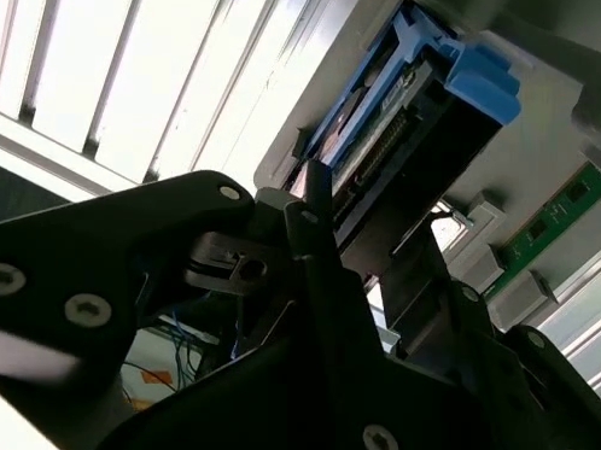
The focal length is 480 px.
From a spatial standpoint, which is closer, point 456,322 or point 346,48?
point 456,322

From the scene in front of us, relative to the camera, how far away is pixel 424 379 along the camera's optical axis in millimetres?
82

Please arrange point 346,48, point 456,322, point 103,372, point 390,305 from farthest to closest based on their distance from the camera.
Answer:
point 346,48 → point 390,305 → point 456,322 → point 103,372

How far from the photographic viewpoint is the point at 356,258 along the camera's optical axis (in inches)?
5.39

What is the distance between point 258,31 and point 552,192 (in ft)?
0.610

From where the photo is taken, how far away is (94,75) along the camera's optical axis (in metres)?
0.275

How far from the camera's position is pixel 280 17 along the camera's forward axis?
24.8cm

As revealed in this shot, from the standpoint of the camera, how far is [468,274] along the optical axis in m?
0.293

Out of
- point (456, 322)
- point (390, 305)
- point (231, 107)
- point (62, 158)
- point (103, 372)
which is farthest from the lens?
point (62, 158)

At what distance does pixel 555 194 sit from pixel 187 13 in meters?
0.224

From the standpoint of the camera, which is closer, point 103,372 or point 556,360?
point 103,372

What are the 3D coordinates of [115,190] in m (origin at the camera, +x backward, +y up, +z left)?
(-0.311, 0.022, 0.118)

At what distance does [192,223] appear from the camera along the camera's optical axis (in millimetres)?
95

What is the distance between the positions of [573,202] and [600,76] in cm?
15.4

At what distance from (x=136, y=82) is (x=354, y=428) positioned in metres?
0.256

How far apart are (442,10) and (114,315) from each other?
19.4 cm

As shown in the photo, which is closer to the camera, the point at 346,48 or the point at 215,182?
the point at 215,182

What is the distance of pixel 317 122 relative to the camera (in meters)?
0.266

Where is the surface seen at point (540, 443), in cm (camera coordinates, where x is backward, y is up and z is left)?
(-7.3, -3.5, -3.8)

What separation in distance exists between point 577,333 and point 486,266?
0.357 ft

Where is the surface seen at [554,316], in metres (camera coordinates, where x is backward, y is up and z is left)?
(-0.322, -0.064, -0.178)

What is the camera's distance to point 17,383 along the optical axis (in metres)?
0.065

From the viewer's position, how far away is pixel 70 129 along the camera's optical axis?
294 mm
